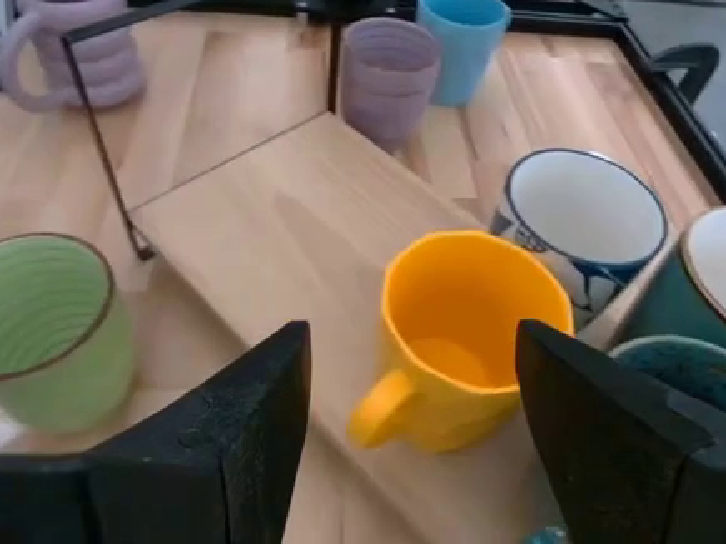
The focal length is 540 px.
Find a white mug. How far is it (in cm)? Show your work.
Location: (581, 213)
Edge pixels: (518, 162), (633, 277)
Size in pixels = √((633 − 518)² + (277 − 162)²) = 163 px
True size ≈ 8.5 cm
Depth = focal length × true size / size in pixels = 540 × 8.5 / 163 = 28.2 cm
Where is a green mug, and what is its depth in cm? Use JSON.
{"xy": [24, 330], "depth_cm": 31.7}
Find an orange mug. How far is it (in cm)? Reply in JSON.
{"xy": [467, 285], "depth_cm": 29.2}
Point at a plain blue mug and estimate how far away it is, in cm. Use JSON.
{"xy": [475, 5], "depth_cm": 56.1}
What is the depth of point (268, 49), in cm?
62.5
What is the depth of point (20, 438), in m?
0.325
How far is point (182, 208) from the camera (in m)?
0.394
